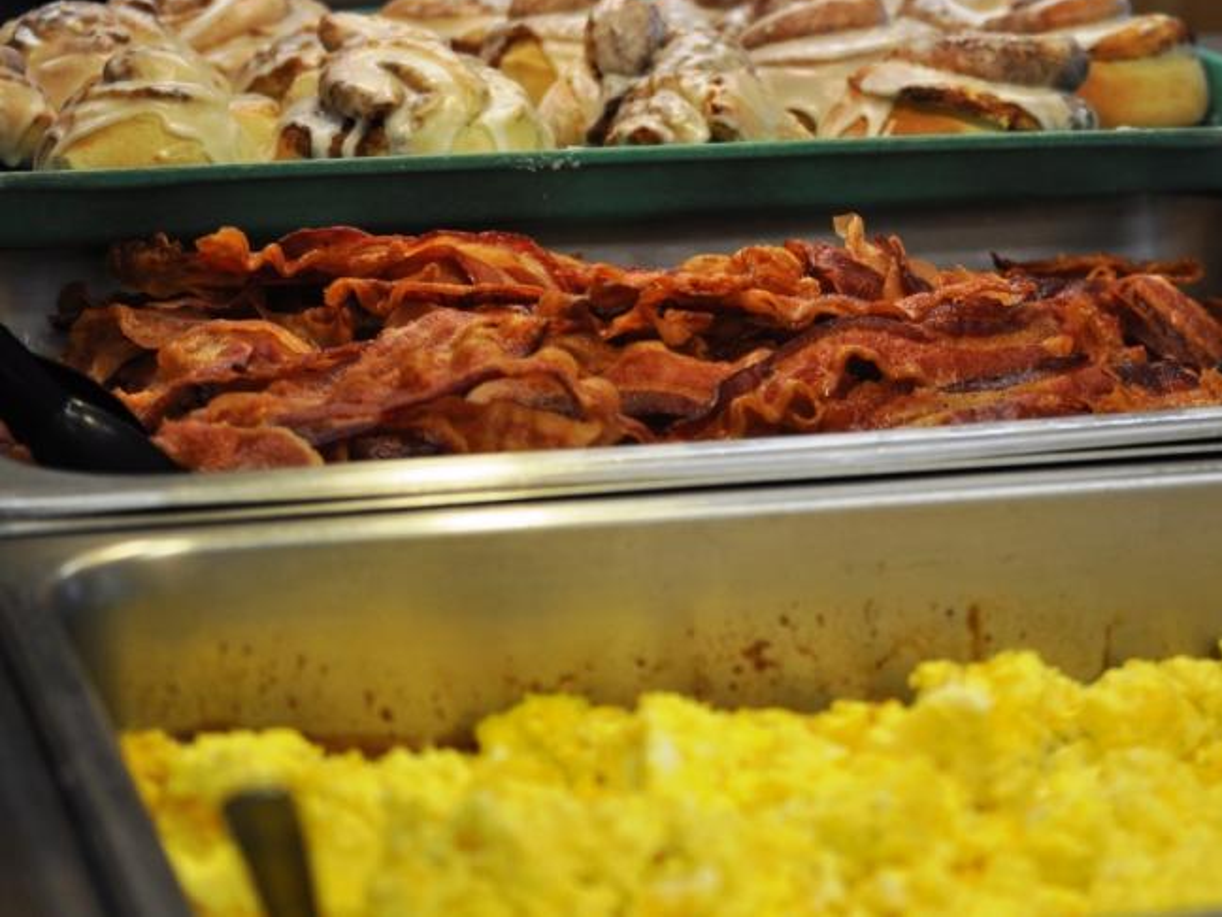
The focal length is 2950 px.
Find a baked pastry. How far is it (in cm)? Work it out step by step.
Pixel: (402, 99)
Opposite edges: (289, 87), (538, 116)
Apparent size = sqrt((538 - 289)**2 + (116 - 87)**2) = 251 px
Real size ~ 10.5 cm
Distance = focal length * real size / apparent size = 2950 * 10.5 / 251 = 123.4 cm
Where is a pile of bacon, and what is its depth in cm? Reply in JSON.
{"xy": [619, 340], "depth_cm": 109.3}
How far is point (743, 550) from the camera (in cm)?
95.9
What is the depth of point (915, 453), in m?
0.986
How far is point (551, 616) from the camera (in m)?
0.950
